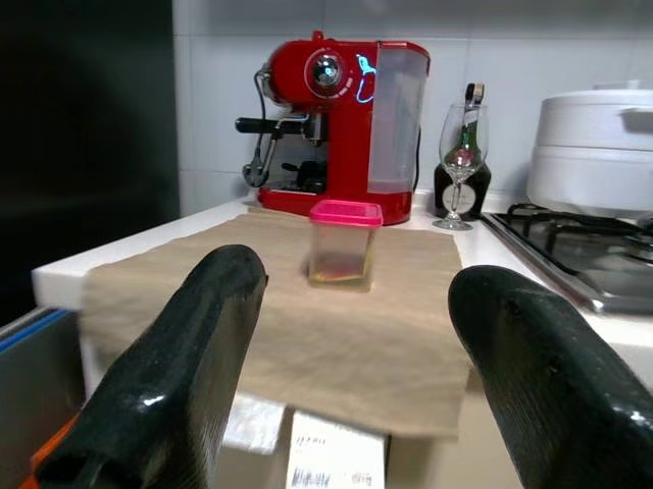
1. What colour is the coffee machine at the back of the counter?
The coffee machine is red.
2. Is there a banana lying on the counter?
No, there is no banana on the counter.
3. I'd like to know the width of the pink-lidded container at pixel 344,241.
5.4 centimeters.
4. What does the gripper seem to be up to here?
Probably reaching for the small lidded container
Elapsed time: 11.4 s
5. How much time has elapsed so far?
11.4 s
